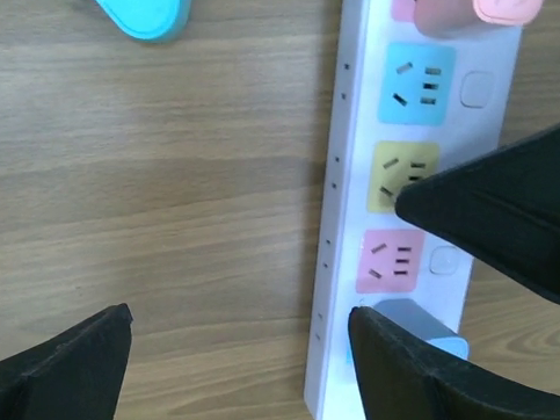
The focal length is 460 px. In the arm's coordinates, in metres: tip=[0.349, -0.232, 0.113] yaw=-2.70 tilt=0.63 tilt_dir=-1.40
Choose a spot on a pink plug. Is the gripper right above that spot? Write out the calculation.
Pink plug: pixel (456, 8)
Going straight down, the gripper lands at: (211, 246)
Gap right in the image ≈ 0.088 m
Gap up in the image ≈ 0.101 m
Image right, in the arm's axes = (cos(yaw), sin(yaw)) = (cos(-2.70), sin(-2.70)) = (-0.904, -0.427)
Image up, in the arm's axes = (-sin(yaw), cos(yaw)) = (0.427, -0.904)
Move = gap right × image right + gap up × image up = 0.088 × (-0.904, -0.427) + 0.101 × (0.427, -0.904) = (-0.036, -0.129) m
Target = tip + move = (0.349, -0.232) + (-0.036, -0.129) = (0.313, -0.361) m
Distance to move = √((-0.036)² + (-0.129)²) = 0.134 m
Lined up (within 0.02 m)? 0.134 ≥ 0.02, so no
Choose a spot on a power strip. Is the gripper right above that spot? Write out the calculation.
Power strip: pixel (420, 101)
Going straight down, the gripper lands at: (211, 246)
Gap right in the image ≈ 0.095 m
Gap up in the image ≈ 0.071 m
Image right, in the arm's axes = (cos(yaw), sin(yaw)) = (cos(-2.70), sin(-2.70)) = (-0.904, -0.427)
Image up, in the arm's axes = (-sin(yaw), cos(yaw)) = (0.427, -0.904)
Move = gap right × image right + gap up × image up = 0.095 × (-0.904, -0.427) + 0.071 × (0.427, -0.904) = (-0.056, -0.105) m
Target = tip + move = (0.349, -0.232) + (-0.056, -0.105) = (0.293, -0.337) m
Distance to move = √((-0.056)² + (-0.105)²) = 0.119 m
Lined up (within 0.02 m)? 0.119 ≥ 0.02, so no
